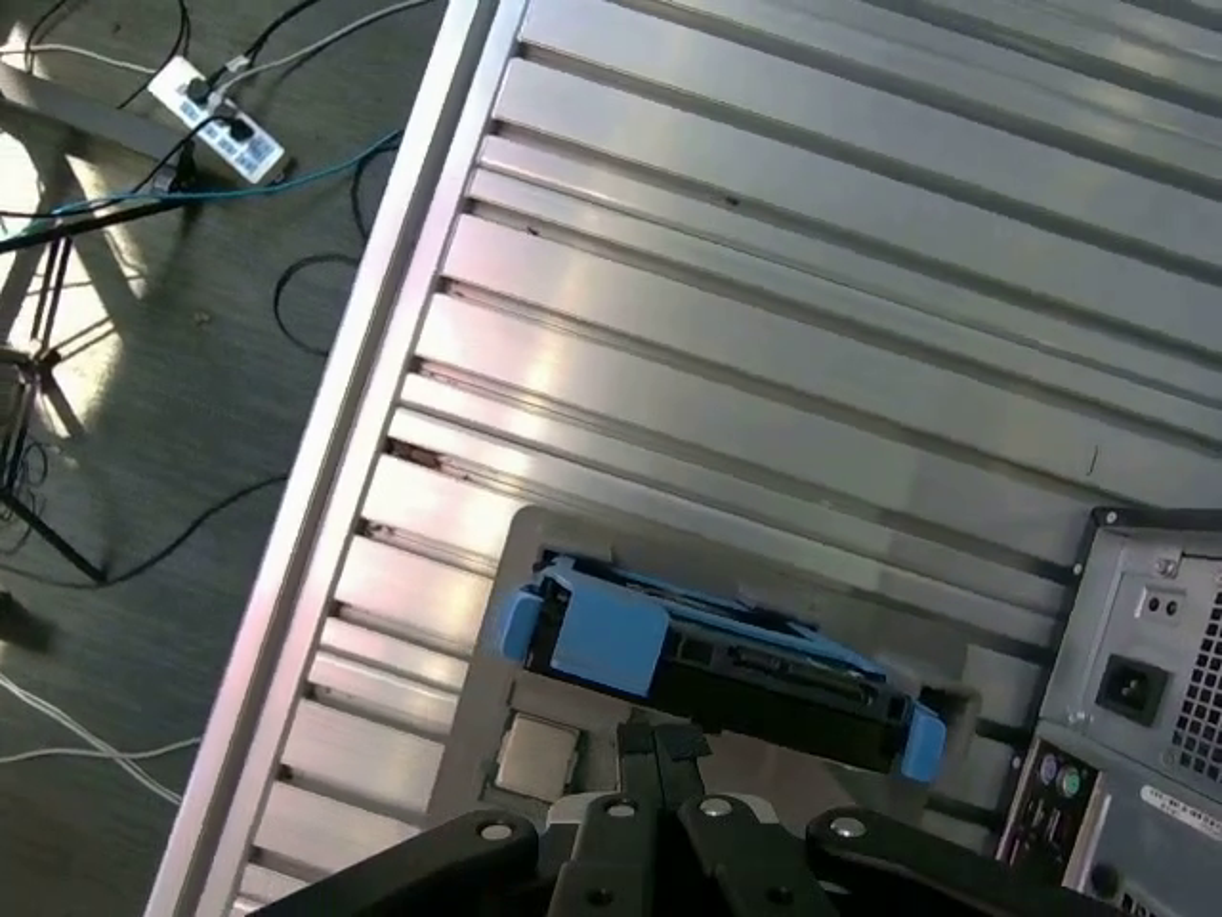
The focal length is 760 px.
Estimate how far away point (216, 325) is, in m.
1.194
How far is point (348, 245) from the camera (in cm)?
120.6
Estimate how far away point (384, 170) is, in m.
1.208
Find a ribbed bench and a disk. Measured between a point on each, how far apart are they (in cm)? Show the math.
Ribbed bench: pixel (821, 268), depth: about 36.2 cm
Disk: pixel (716, 661), depth: about 19.9 cm
Offset in the image plane: about 16.4 cm
Depth offset = 36.2 - 19.9 = 16.3 cm
Distance = sqrt(offset in the image plane^2 + depth offset^2) = sqrt(16.4^2 + 16.3^2) = 23.1 cm
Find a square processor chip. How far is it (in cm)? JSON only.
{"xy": [539, 759], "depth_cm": 33.3}
